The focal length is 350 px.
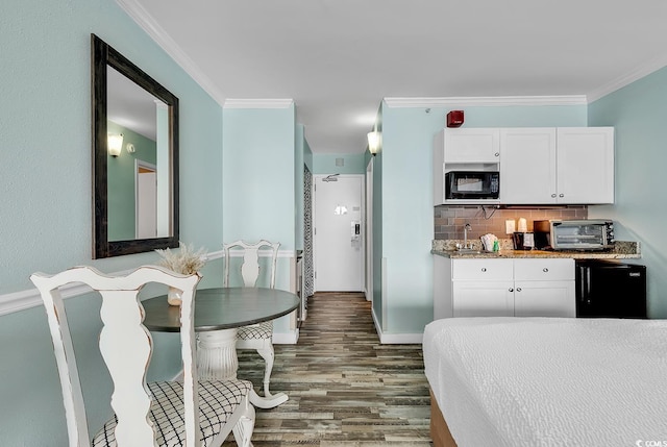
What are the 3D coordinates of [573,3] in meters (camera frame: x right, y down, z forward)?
(1.37, -1.25, 1.98)

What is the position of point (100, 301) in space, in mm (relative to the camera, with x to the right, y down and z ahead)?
(-1166, 391, 1743)

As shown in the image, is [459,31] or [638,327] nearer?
[638,327]

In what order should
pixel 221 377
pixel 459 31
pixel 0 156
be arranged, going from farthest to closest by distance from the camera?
pixel 459 31 > pixel 221 377 > pixel 0 156

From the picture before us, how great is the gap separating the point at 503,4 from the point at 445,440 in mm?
2315

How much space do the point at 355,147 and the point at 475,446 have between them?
4849mm

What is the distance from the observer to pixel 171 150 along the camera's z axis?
7.79 ft

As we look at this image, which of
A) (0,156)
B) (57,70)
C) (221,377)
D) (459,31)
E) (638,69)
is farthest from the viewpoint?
(638,69)

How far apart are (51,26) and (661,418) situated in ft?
7.86

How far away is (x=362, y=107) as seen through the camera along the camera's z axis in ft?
12.2

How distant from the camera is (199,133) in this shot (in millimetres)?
2936

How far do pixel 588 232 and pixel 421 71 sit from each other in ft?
6.85

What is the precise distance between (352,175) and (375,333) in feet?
9.82

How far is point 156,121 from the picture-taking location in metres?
2.23

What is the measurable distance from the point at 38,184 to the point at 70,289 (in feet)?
1.57

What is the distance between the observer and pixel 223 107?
3514 mm

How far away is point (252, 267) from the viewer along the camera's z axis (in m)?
2.84

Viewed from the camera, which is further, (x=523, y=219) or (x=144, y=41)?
(x=523, y=219)

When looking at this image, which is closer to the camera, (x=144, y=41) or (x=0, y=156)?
(x=0, y=156)

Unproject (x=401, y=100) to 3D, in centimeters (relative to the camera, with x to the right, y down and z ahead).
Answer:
(68, -122, 345)

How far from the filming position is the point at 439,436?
1703 millimetres

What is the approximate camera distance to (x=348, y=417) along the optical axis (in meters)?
2.17

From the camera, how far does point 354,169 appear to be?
6.03m
